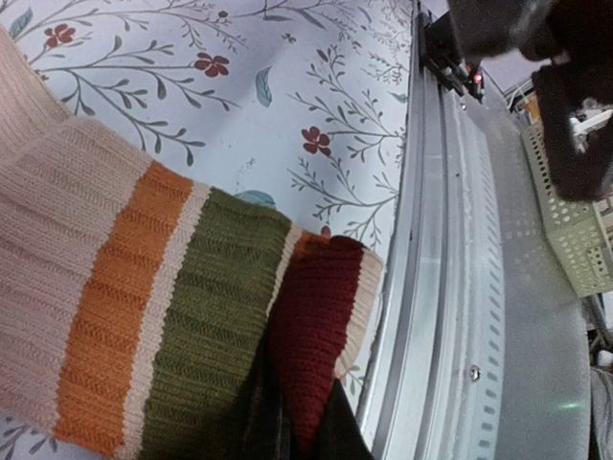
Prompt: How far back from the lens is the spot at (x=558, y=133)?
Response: Estimated at 8.1 centimetres.

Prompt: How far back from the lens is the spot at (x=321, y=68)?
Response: Estimated at 18.6 centimetres.

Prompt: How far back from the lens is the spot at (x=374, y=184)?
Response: Estimated at 17.1 centimetres.

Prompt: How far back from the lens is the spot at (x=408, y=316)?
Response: Estimated at 14.9 centimetres.

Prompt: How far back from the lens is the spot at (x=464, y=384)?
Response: Estimated at 15.4 centimetres.

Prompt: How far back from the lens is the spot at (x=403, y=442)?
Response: Estimated at 12.0 centimetres.

